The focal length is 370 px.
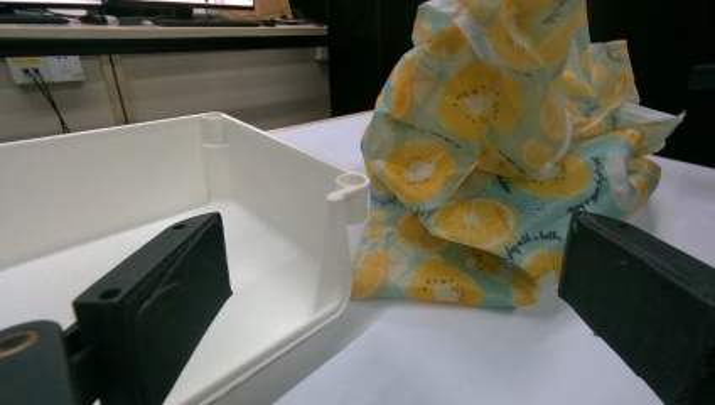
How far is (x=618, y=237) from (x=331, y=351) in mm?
163

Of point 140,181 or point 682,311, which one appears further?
point 140,181

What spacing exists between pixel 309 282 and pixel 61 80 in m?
1.34

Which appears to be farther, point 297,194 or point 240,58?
point 240,58

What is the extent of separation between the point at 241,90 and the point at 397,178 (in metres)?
1.60

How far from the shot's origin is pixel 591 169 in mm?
239

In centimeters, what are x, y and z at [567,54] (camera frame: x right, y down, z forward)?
(12.0, -8.4, 20.7)

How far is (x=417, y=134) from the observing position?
235mm

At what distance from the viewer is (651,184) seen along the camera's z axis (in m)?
0.28

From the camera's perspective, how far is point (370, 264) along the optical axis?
0.803ft

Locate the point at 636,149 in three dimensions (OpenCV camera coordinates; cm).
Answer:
(20.5, -3.9, 26.7)

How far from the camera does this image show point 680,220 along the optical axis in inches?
13.80

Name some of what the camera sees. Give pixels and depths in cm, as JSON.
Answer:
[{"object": "cloth", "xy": [496, 159], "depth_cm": 23.9}, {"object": "box", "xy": [279, 210], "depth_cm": 28.7}]

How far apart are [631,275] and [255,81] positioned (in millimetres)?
1808

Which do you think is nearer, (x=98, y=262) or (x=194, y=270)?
(x=194, y=270)

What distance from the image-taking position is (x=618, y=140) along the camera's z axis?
0.26 meters

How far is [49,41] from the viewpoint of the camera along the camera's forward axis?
0.84 m

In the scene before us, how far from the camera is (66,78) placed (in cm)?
114.9
